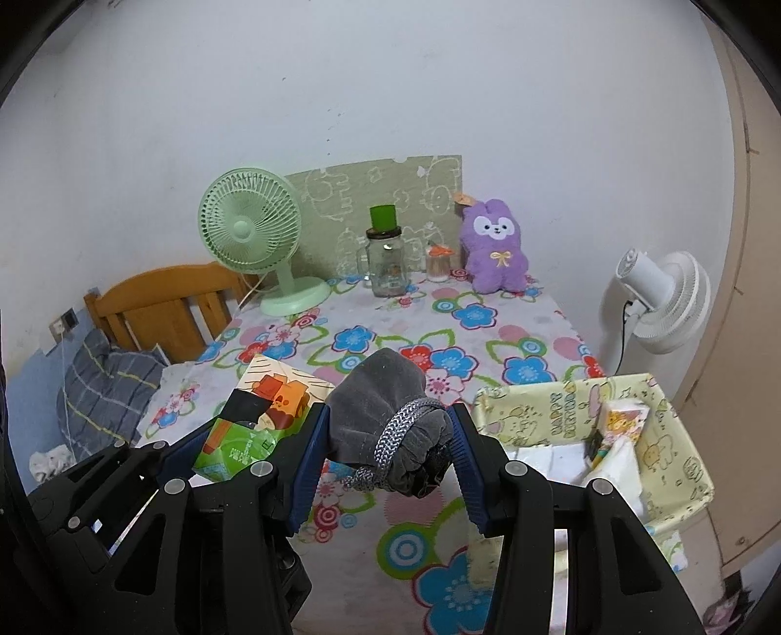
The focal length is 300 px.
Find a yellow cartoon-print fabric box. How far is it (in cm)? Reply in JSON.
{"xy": [554, 413], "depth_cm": 24.1}
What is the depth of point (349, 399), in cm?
11.8
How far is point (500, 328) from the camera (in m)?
0.49
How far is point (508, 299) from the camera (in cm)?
56.8
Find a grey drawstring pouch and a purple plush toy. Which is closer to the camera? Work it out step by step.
Grey drawstring pouch: pixel (408, 459), depth ≈ 9.7 cm
Purple plush toy: pixel (497, 263), depth ≈ 56.9 cm
Comparison: 9.7 < 56.9
Answer: grey drawstring pouch
